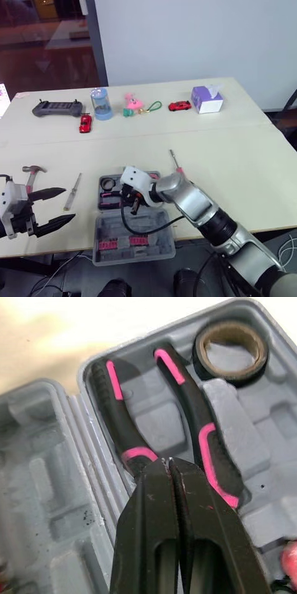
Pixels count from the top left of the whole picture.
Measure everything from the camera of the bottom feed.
1. Verify: width of the tape roll at 231,349 > 3 centimeters?
yes
2. If I'm looking through this camera, how far away is the pink-handled pliers at 196,429 (centimeters)? Digits only.
12.4
